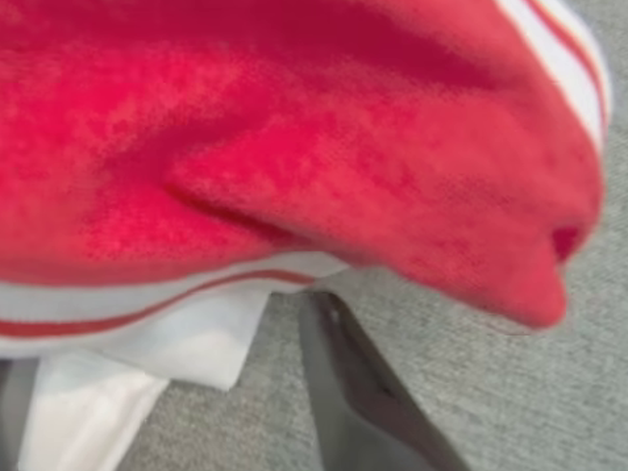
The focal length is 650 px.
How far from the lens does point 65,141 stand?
0.211 feet

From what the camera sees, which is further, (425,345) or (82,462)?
(425,345)

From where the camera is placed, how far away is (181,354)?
0.340 ft

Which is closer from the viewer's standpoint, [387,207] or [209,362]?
[387,207]

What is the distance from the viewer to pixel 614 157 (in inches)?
6.28

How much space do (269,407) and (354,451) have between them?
0.03 meters

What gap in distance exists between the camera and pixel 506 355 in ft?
0.44

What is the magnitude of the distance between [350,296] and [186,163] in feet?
0.20

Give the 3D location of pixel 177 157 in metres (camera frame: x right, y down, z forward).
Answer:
(-0.015, -0.009, 0.072)

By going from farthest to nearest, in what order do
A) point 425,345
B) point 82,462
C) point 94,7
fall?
1. point 425,345
2. point 82,462
3. point 94,7

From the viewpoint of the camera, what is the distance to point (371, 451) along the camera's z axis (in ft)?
0.28

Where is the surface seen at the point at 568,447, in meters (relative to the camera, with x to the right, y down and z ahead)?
(0.045, 0.039, 0.132)

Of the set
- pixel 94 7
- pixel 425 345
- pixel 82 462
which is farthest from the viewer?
pixel 425 345

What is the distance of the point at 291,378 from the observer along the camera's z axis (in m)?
0.12

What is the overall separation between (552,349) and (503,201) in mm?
67

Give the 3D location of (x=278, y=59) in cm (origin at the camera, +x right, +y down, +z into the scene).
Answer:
(-0.4, -1.9, 7.1)

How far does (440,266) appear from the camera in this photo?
82mm

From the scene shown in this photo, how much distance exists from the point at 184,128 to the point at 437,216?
0.099ft

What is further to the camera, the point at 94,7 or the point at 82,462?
the point at 82,462

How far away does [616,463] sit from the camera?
0.444 feet

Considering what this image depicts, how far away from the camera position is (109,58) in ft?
0.21

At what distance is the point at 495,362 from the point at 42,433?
0.08 metres
